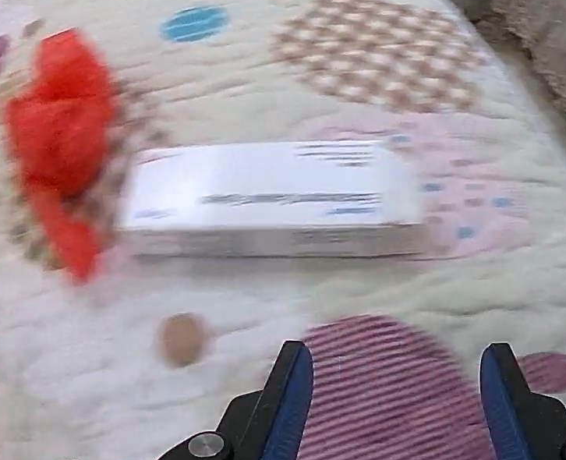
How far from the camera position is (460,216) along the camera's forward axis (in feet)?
0.666

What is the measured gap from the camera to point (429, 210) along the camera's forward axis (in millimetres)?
205

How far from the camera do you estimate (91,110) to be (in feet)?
0.660

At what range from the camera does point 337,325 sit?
0.594 ft

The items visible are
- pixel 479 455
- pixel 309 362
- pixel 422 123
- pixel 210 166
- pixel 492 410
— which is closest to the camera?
pixel 492 410

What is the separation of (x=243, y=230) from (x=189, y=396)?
0.066 metres

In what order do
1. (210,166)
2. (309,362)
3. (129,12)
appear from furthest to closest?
1. (129,12)
2. (210,166)
3. (309,362)

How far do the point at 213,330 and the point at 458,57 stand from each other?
0.208 meters

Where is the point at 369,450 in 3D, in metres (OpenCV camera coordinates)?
(0.028, 0.078, 0.156)

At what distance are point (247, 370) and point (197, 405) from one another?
0.92 inches

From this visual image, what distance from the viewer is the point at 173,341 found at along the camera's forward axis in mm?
183

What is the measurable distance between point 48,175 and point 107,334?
0.234 ft

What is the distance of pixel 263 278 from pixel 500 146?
13.6 cm

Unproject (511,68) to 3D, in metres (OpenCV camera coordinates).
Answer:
(0.516, -0.387, 0.985)

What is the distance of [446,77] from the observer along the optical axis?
0.828 feet

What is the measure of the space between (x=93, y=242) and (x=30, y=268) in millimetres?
46

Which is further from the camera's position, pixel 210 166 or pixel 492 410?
pixel 210 166

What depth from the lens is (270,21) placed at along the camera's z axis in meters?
0.285

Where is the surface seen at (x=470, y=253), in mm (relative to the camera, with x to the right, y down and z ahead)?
(79, 10, 193)

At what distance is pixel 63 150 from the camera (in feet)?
0.624

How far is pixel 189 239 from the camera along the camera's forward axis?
191 mm

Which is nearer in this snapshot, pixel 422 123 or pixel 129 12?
pixel 422 123

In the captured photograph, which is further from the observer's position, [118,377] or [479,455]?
[118,377]
